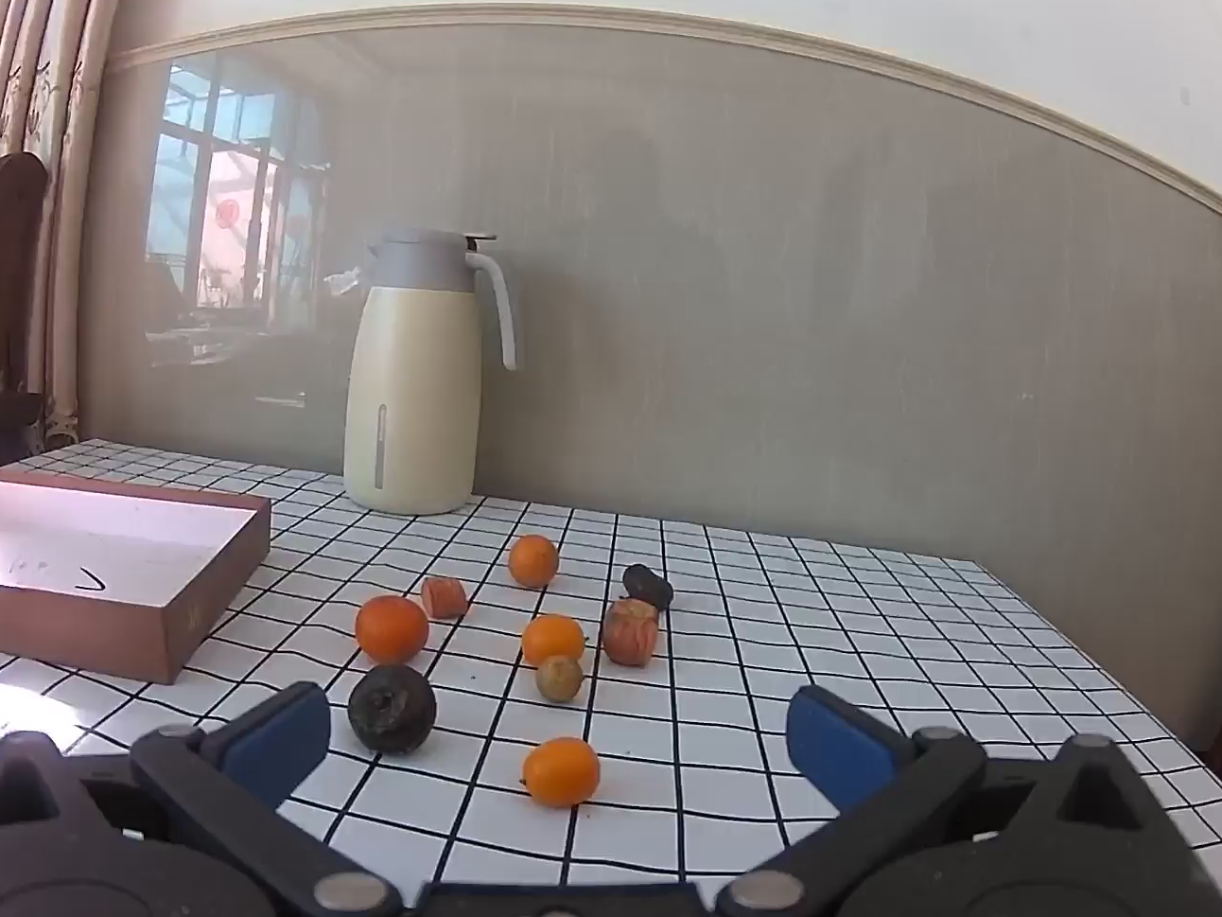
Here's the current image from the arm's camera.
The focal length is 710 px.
What would you say the width of the orange is (mm)? Roughly is fine. Format: JSON
Answer: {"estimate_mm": 33}
Is the checked tablecloth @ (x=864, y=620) or is the orange the farther one from the camera? Format: JSON
Answer: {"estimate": "checked tablecloth"}
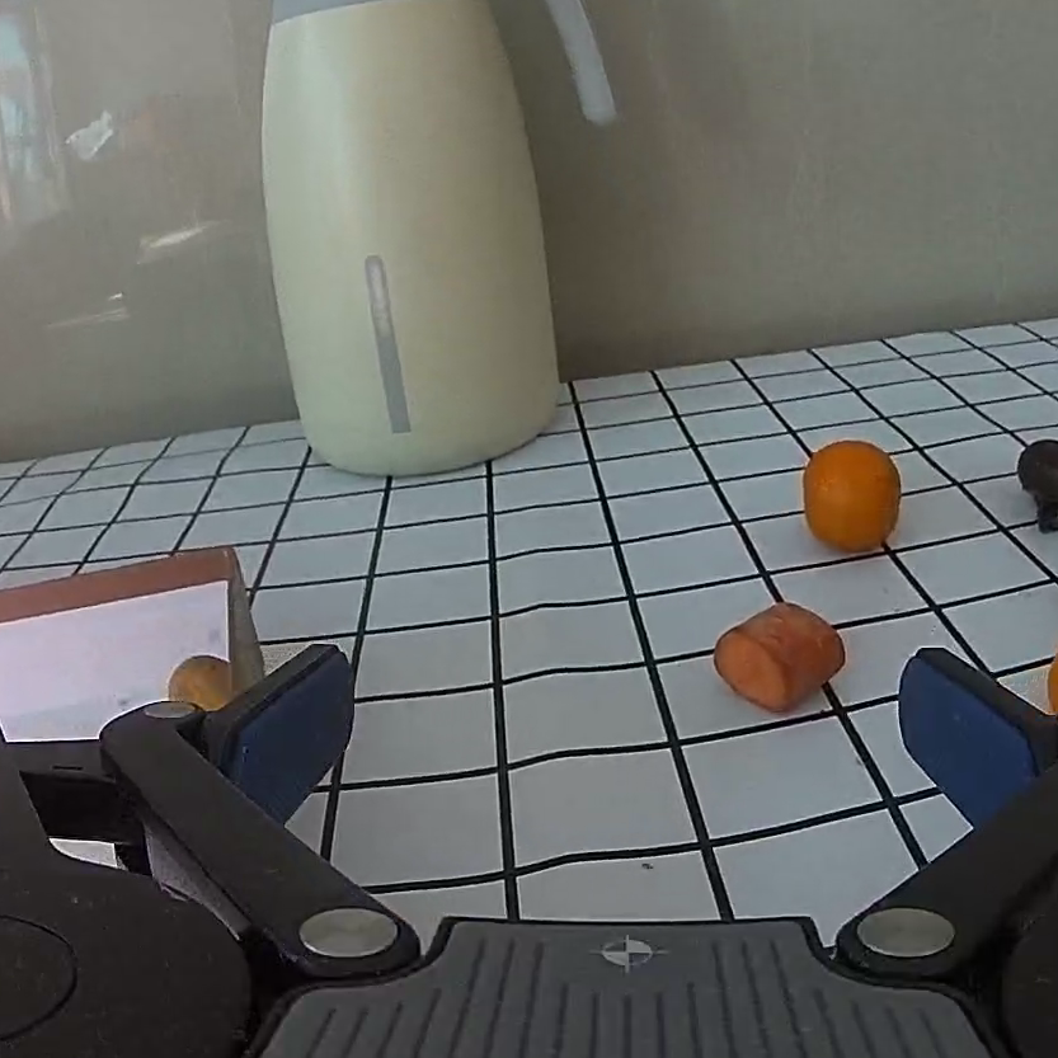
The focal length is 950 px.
What would you say the width of the orange chunk is (mm)? Roughly is fine. Format: JSON
Answer: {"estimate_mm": 33}
Is the small yellow-brown fruit or is the cream thermos jug the farther one from the camera? Format: JSON
Answer: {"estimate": "cream thermos jug"}
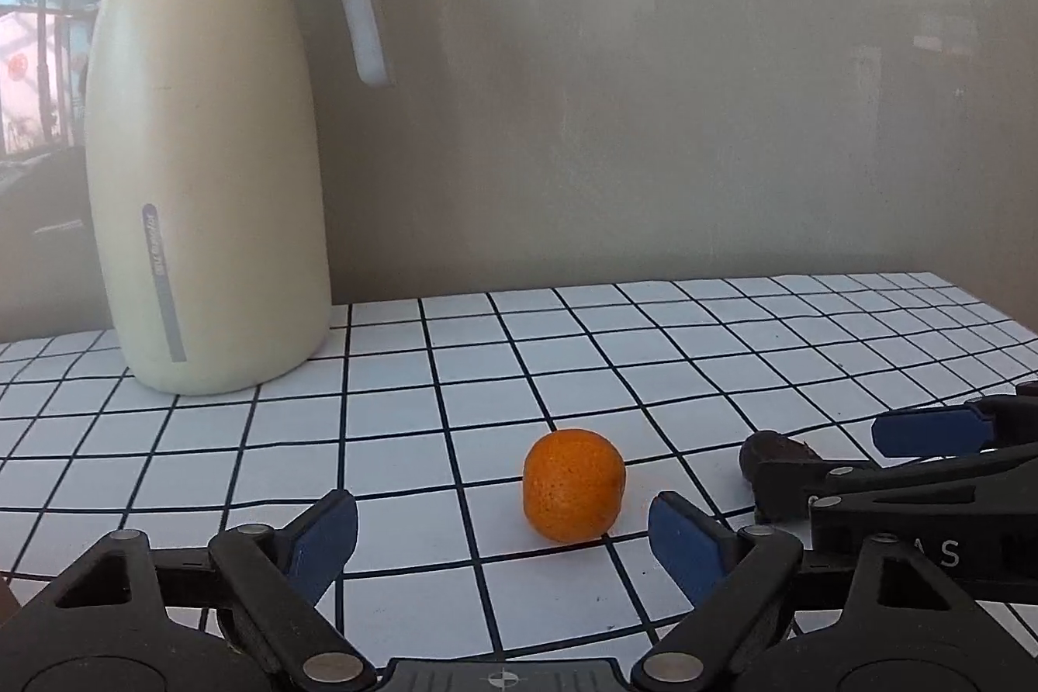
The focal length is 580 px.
What would you say the width of the small orange is (mm)? Roughly is fine. Format: JSON
Answer: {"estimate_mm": 35}
